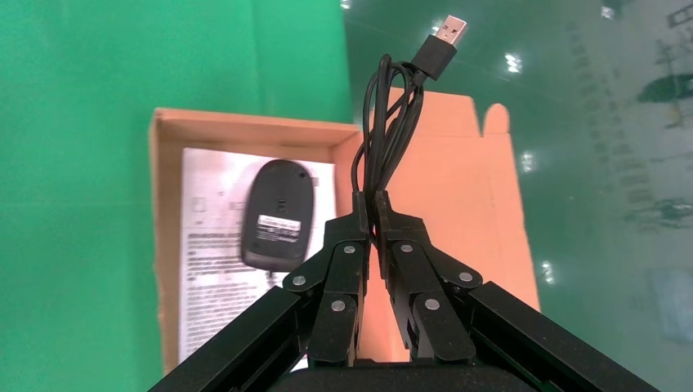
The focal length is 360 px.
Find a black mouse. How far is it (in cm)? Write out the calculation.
Pixel: (278, 220)
Opposite edges: (269, 270), (288, 160)
Size in pixels = √((288 − 269)² + (270 − 160)²) = 112 px
Actual size ≈ 9.9 cm
Depth = focal length × actual size / size in pixels = 360 × 9.9 / 112 = 31.8 cm
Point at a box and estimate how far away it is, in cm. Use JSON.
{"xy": [453, 187], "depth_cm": 37.7}
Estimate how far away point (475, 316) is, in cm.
9.5
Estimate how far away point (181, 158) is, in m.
0.297
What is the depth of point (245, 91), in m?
0.349
